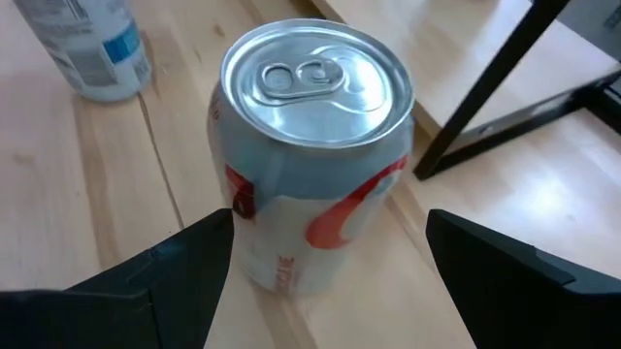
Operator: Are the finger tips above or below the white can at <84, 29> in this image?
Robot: below
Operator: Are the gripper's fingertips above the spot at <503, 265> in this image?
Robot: yes
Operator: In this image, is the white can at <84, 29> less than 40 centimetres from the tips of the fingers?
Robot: yes
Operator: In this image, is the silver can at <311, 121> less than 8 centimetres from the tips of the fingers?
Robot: yes
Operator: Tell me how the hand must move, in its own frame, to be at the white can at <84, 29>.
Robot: 14.2 centimetres to the left, 7.1 centimetres up, 10.3 centimetres forward
